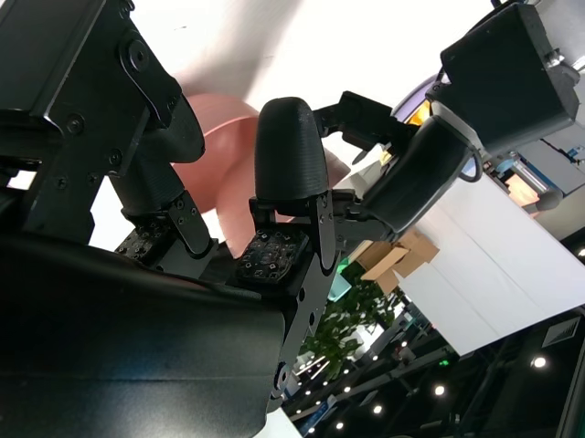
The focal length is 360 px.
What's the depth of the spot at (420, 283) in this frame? Approx. 97.1 inches
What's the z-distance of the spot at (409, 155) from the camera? Approx. 9.3 inches
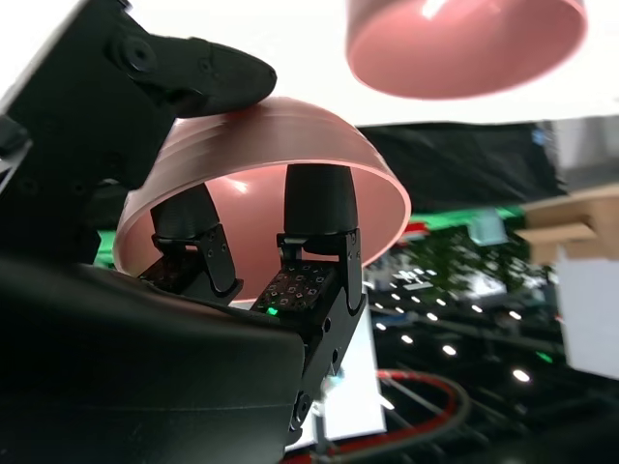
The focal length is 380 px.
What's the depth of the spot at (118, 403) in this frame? Approx. 2.3 inches
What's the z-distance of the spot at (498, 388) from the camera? Approx. 162.8 inches
